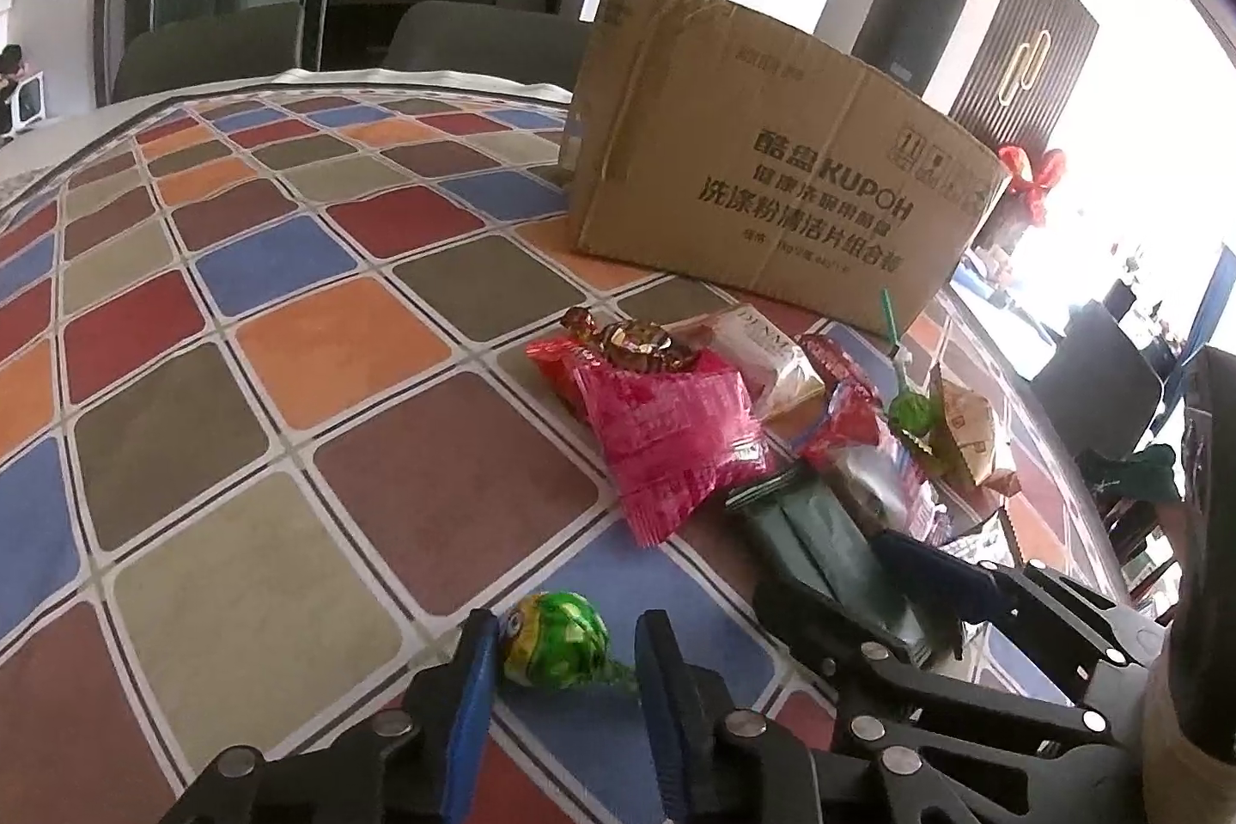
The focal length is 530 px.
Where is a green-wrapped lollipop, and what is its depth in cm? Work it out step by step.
Location: (558, 640)
Opposite edges: (547, 592), (565, 688)
Apparent size = sqrt((565 - 547)**2 + (688 - 592)**2) = 98 px
True size ~ 2.2 cm
Distance from the camera = focal length * true size / apparent size = 530 * 2.2 / 98 = 11.9 cm
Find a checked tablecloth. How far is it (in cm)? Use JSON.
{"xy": [170, 388], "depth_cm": 14.9}
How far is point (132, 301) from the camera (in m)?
0.170
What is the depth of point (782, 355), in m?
0.189
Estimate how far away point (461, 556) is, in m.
0.142
